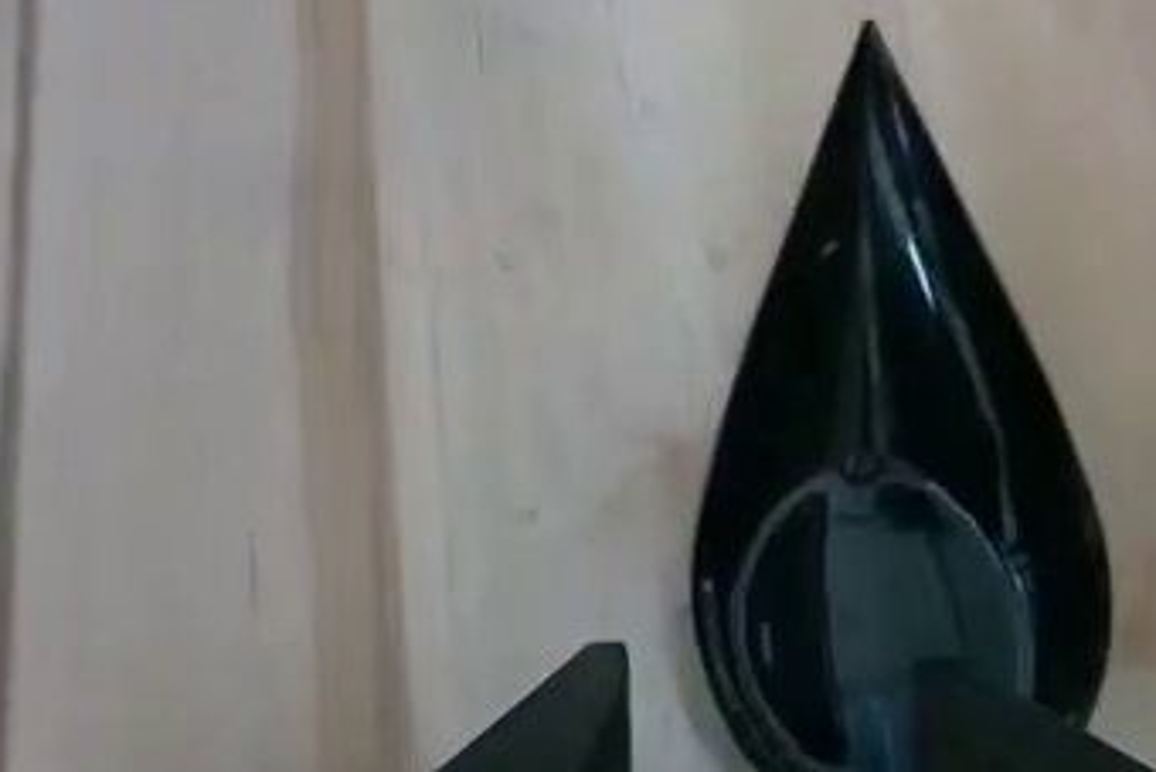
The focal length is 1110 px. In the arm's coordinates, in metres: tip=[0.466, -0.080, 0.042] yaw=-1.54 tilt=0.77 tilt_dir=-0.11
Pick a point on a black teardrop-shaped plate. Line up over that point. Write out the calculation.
Black teardrop-shaped plate: at (899, 549)
Spot straight below the gripper: (760, 729)
Gap right in the picture ≈ 0.015 m
Gap up in the picture ≈ 0.019 m
Picture right, in the arm's axes = (cos(yaw), sin(yaw)) = (cos(-1.54), sin(-1.54)) = (0.031, -1.000)
Picture up, in the arm's axes = (-sin(yaw), cos(yaw)) = (1.000, 0.031)
Move = gap right × picture right + gap up × picture up = 0.015 × (0.031, -1.000) + 0.019 × (1.000, 0.031) = (0.019, -0.014) m
Target = tip + move = (0.466, -0.080) + (0.019, -0.014) = (0.485, -0.094) m
Distance to move = √(0.019² + (-0.014)²) = 0.024 m
Lined up before the move (within 0.02 m)? 0.024 ≥ 0.02, so no
